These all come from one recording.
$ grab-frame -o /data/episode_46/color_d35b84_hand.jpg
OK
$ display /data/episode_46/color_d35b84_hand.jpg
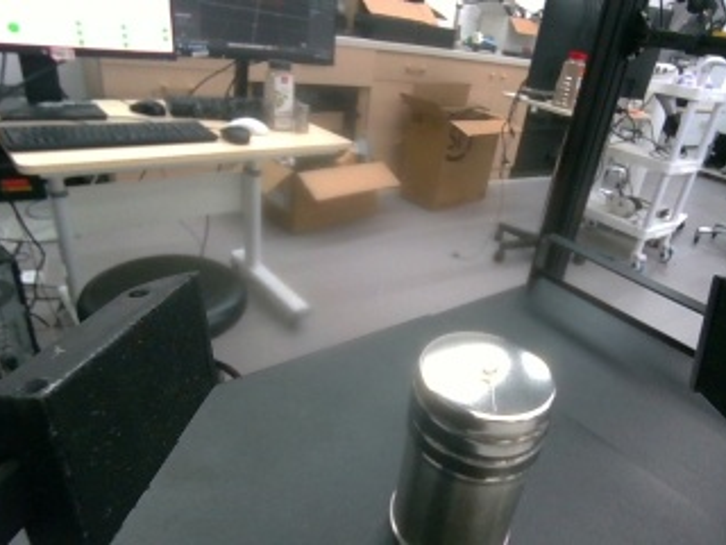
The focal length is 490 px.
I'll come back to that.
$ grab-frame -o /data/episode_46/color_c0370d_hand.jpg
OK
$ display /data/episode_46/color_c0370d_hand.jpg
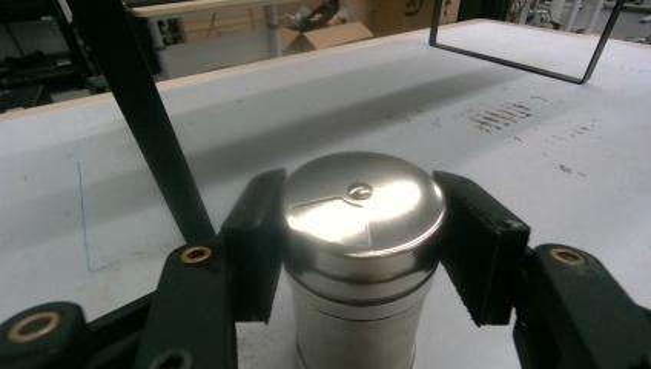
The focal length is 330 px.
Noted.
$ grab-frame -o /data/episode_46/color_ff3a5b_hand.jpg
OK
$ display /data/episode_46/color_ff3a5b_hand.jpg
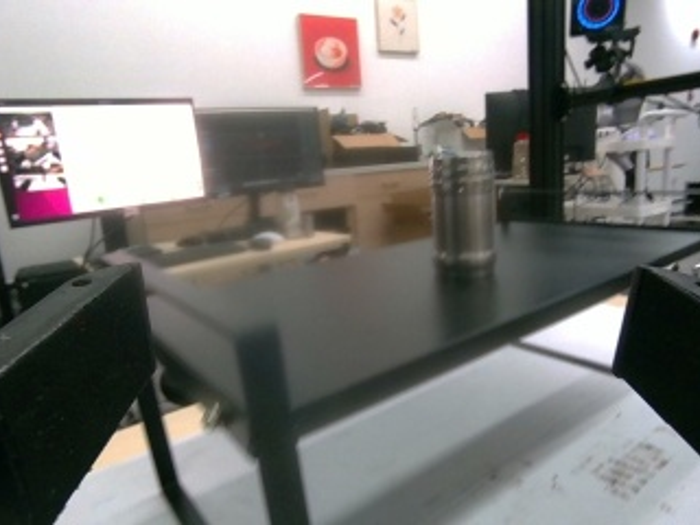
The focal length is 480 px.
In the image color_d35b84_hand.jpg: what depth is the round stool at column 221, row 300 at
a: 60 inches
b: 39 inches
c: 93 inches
b: 39 inches
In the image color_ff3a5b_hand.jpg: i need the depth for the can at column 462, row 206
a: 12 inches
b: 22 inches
a: 12 inches
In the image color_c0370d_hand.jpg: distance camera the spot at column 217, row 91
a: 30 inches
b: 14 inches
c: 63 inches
b: 14 inches
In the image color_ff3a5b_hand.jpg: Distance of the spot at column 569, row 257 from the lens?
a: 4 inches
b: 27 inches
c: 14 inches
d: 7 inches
c: 14 inches
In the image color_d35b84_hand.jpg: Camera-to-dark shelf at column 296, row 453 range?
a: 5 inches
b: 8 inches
b: 8 inches
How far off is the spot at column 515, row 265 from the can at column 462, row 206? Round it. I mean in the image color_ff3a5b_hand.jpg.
3 inches
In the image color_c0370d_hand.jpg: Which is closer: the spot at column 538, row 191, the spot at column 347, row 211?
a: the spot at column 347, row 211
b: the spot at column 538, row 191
a: the spot at column 347, row 211
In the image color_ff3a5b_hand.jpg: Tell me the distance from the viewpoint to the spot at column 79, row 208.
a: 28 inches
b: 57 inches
b: 57 inches
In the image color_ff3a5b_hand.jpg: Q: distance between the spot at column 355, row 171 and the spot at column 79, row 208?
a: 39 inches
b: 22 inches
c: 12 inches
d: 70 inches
d: 70 inches
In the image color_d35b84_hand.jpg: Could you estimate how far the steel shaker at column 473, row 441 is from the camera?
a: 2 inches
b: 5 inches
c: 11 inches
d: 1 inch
b: 5 inches
